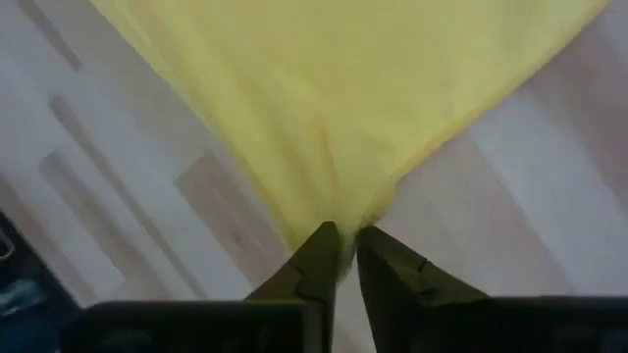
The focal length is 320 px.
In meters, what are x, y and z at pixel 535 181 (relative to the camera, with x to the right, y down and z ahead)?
(0.135, 0.003, 0.194)

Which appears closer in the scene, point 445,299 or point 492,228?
point 445,299

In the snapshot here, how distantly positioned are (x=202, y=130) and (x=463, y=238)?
7.45 inches

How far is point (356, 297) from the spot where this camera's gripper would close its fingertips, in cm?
13.3

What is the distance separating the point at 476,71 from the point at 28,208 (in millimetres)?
336

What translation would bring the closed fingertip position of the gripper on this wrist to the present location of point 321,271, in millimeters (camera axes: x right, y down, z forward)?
(-9, 2, -40)

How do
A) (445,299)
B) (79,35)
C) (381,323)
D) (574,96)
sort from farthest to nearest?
(79,35) > (574,96) > (381,323) > (445,299)

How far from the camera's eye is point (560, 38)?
0.17 m

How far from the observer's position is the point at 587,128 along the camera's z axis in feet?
0.61

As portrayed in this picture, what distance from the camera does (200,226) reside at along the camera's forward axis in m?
0.23

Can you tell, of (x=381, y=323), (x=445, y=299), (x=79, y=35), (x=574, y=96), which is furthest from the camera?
(x=79, y=35)

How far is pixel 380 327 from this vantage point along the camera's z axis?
8.2 cm

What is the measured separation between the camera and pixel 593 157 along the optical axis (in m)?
0.19

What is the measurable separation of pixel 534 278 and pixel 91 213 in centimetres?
31.9

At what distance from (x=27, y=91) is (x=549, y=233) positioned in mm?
375

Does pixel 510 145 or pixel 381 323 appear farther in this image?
pixel 510 145

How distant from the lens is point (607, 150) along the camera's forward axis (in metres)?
0.18

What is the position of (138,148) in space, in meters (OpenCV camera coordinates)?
(-0.128, -0.021, 0.228)

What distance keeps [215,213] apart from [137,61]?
0.12m

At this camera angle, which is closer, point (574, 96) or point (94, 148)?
point (574, 96)

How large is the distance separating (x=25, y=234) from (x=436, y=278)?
1.061 feet

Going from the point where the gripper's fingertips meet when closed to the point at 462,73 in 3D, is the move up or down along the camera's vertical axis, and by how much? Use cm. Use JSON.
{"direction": "up", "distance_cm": 7.6}

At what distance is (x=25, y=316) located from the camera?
26.1 cm

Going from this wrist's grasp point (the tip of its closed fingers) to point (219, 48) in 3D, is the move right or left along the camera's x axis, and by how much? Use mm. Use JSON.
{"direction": "left", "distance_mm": 68}

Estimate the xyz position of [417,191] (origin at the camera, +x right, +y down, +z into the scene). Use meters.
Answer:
(0.066, 0.009, 0.205)

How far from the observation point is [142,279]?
0.25 meters

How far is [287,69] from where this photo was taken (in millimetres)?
185
